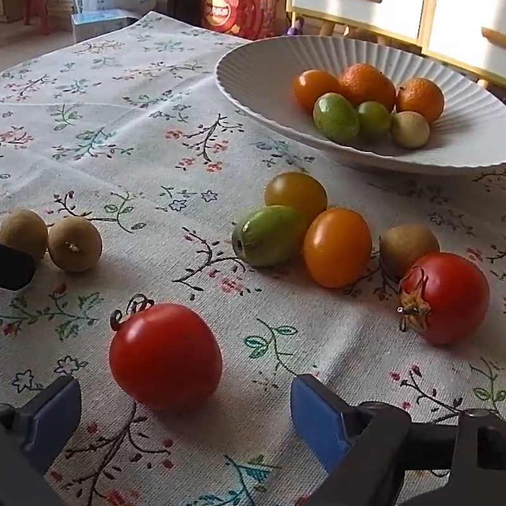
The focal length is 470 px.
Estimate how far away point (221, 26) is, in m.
1.30
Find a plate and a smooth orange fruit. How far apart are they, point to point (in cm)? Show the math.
Plate: at (476, 132), depth: about 25.8 cm
Smooth orange fruit: at (339, 243), depth: about 18.7 cm
Offset across the image: about 15.3 cm
Depth offset = 25.8 - 18.7 = 7.1 cm
Total distance = sqrt(offset across the image^2 + depth offset^2) = sqrt(15.3^2 + 7.1^2) = 16.9 cm
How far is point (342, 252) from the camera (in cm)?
18.6
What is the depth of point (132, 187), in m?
0.26
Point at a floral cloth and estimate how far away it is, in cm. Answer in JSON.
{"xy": [118, 129], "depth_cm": 31.1}
